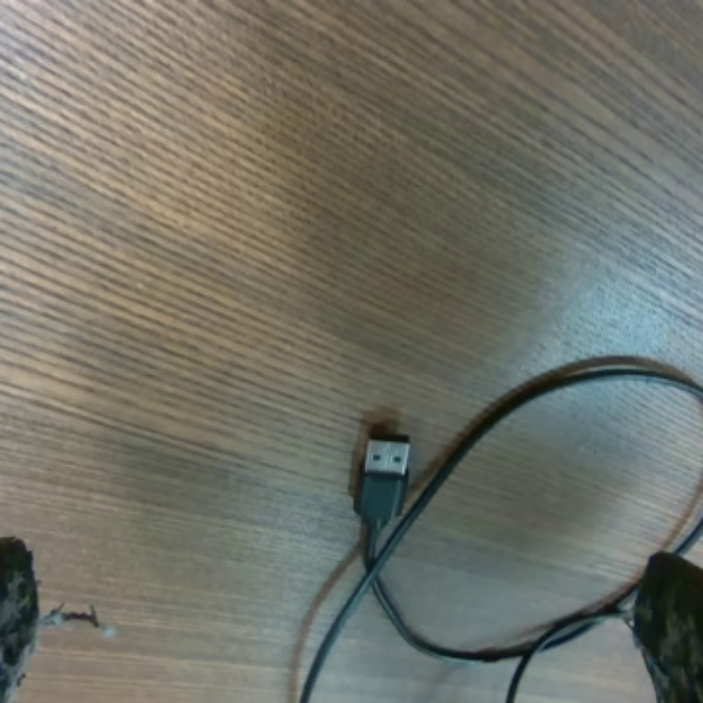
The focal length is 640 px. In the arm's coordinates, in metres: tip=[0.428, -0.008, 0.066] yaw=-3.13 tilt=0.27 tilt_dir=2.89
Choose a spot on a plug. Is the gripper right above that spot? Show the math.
Plug: pixel (385, 467)
Going straight down, the gripper lands at: (260, 334)
Offset right in the image ≈ 0.034 m
Offset up in the image ≈ -0.050 m
Image right, in the arm's axes = (cos(yaw), sin(yaw)) = (cos(-3.13), sin(-3.13)) = (-1.000, -0.012)
Image up, in the arm's axes = (-sin(yaw), cos(yaw)) = (0.012, -1.000)
Move = offset right · image right + offset up · image up = 0.034 · (-1.000, -0.012) + (-0.050) · (0.012, -1.000) = (-0.035, 0.050) m
Target = tip + move = (0.428, -0.008) + (-0.035, 0.050) = (0.393, 0.042) m
Length of the move = √((-0.035)² + 0.050²) = 0.061 m
Lined up (within 0.02 m)? 0.061 ≥ 0.02, so no
